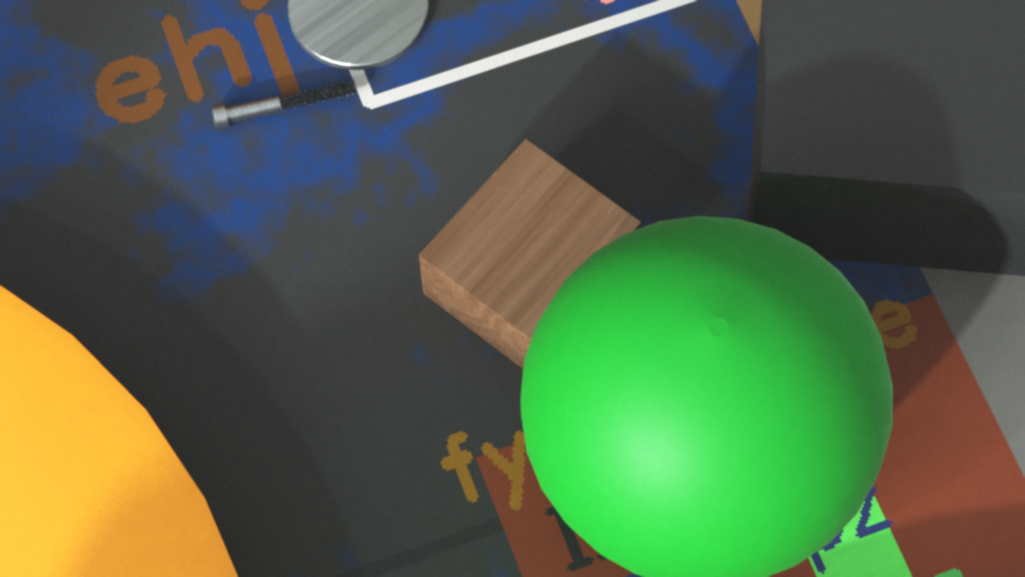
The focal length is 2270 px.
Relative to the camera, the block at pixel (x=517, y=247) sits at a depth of 0.37 m.
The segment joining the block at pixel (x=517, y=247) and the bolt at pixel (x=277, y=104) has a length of 0.06 m.
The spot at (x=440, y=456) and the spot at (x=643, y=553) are 0.05 m apart.
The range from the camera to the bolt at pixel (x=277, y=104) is 0.40 m.
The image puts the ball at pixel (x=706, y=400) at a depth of 0.32 m.
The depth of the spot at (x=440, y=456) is 0.37 m.
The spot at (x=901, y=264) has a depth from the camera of 0.39 m.
